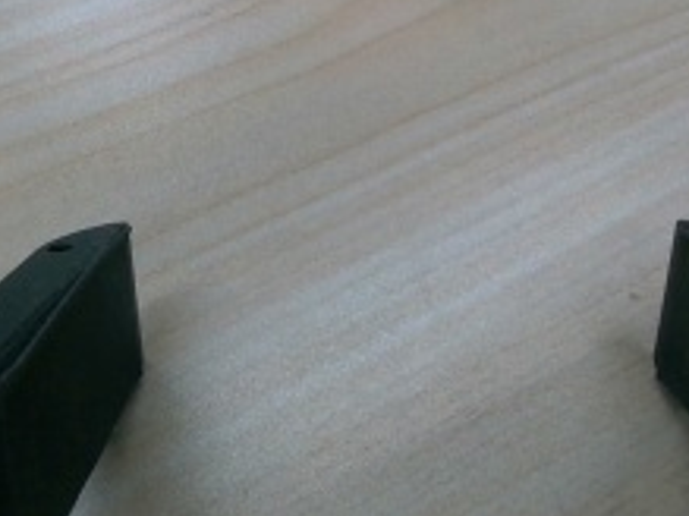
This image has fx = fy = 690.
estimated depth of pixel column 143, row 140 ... 122 mm.
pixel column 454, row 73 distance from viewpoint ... 129 mm.
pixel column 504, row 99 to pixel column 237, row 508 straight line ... 84 mm.
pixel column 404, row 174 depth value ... 119 mm.
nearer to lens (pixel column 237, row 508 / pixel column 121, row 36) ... Pixel column 237, row 508.
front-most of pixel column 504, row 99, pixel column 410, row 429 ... Pixel column 410, row 429.
